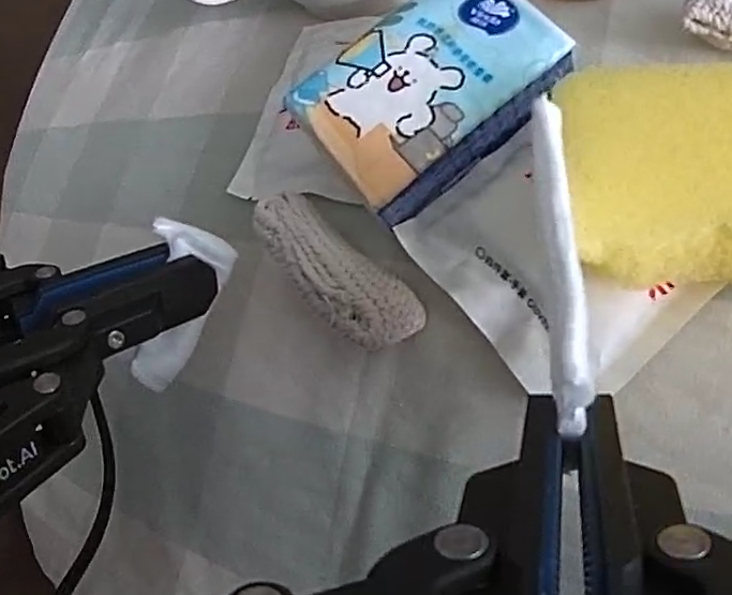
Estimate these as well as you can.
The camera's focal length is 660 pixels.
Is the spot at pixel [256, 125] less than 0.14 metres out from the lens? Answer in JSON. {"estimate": false}
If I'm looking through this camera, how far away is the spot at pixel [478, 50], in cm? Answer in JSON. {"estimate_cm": 17.4}
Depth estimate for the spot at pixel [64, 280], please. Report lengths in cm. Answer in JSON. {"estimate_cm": 17.9}
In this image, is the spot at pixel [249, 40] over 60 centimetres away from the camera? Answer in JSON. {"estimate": false}
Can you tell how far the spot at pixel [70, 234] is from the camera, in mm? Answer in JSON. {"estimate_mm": 299}
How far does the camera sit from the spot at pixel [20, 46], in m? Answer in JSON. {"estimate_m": 1.759}
